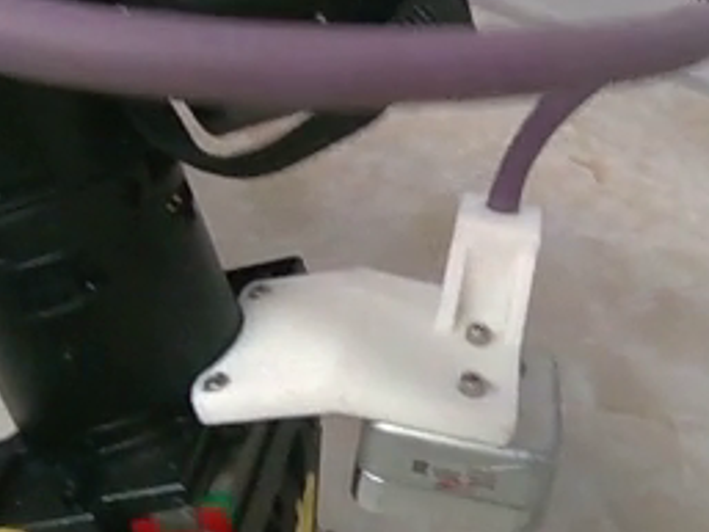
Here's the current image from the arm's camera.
point (147, 70) depth from viewpoint: 0.114m.
true distance point (525, 472) to point (183, 42): 0.143m.
point (106, 447) camera range: 0.238m.
point (183, 42) range from camera: 0.113m.
more remote of point (456, 395) and point (649, 456): Point (649, 456).
camera-to-point (525, 472) distance: 0.228m.
point (597, 406) z distance from camera: 0.451m.
point (649, 456) distance from point (106, 447): 0.259m.
